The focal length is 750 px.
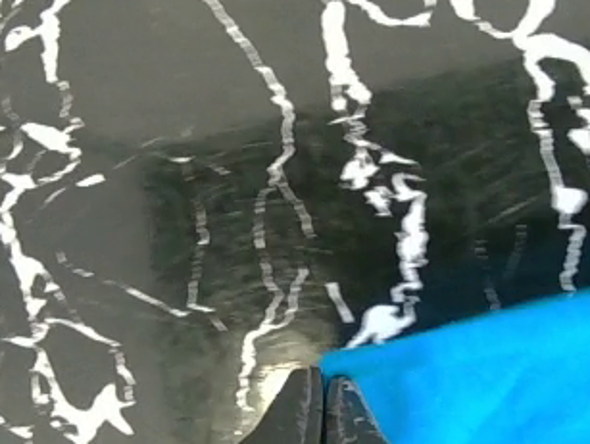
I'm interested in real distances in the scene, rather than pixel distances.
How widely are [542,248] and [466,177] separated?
0.027 meters

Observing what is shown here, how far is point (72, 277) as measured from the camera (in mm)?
210

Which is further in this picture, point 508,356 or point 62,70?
point 62,70

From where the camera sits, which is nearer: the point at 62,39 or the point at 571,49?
the point at 571,49

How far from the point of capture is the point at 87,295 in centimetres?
20.9

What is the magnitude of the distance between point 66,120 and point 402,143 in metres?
0.091

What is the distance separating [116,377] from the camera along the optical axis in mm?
208

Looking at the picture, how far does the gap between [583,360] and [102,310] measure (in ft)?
0.420

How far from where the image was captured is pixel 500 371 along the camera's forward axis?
0.183 meters

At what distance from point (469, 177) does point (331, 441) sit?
0.341ft

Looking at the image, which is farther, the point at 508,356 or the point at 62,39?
the point at 62,39

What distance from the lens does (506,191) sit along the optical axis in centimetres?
19.1

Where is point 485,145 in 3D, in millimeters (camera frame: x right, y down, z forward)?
(49, -19, 192)

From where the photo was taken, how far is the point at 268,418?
11.6 centimetres

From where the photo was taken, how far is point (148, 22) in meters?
0.206

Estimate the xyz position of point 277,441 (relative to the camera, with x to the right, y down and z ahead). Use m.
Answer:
(-0.002, 0.031, 0.105)

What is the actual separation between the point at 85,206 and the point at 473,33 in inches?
4.42

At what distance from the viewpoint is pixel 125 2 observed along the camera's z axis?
207mm

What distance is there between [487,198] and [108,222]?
0.333 feet

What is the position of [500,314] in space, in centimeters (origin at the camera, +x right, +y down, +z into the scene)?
(5.3, 2.4, 18.8)

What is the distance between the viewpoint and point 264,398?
20.1 centimetres
